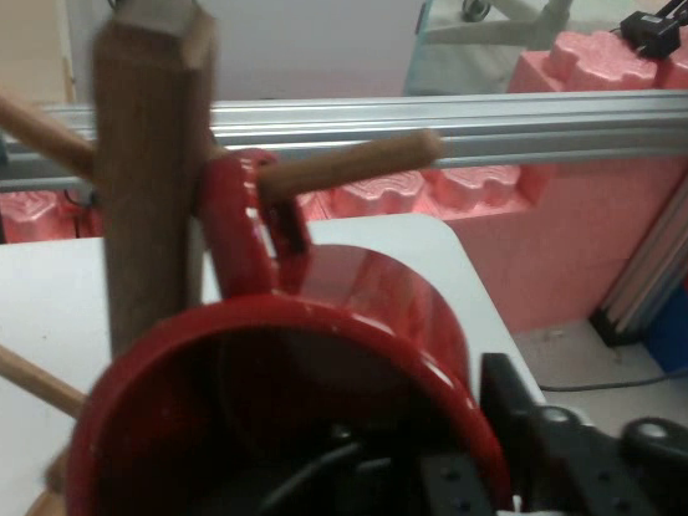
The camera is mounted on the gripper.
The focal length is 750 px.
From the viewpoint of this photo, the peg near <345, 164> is 17.6 centimeters away.
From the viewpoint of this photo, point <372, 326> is 15.6 centimeters away.
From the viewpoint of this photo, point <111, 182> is 17.2 centimeters away.
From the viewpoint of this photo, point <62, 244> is 53.7 centimeters away.
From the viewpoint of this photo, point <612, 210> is 113.9 centimeters away.
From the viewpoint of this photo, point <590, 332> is 136.8 centimeters away.
